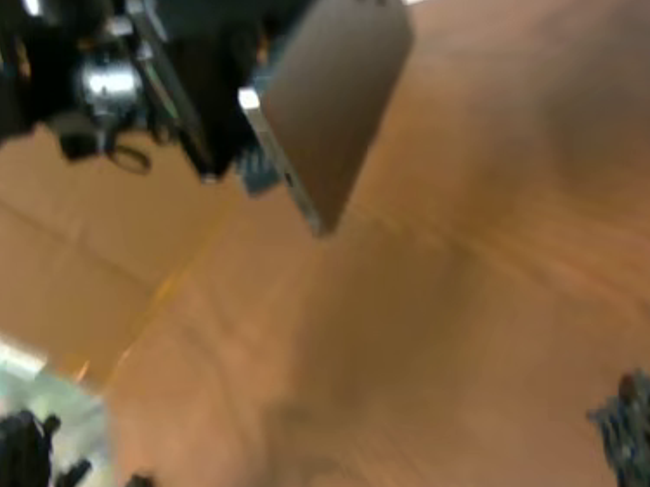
Say whether the spot at pixel x=122, y=349 is located less than 60 cm from the camera that shot this. Return a boolean.
false
the depth at the spot at pixel x=113, y=484, in cm?
71.5
The spot at pixel x=70, y=330 or the spot at pixel x=614, y=189, which one's closer?
spot at pixel x=614, y=189
Compared with the spot at pixel x=439, y=394, is the spot at pixel x=571, y=435 closer to the camera? Return a boolean.
true
what is distance of the spot at pixel x=526, y=26 to the camera
(Unit: cm)
55.6
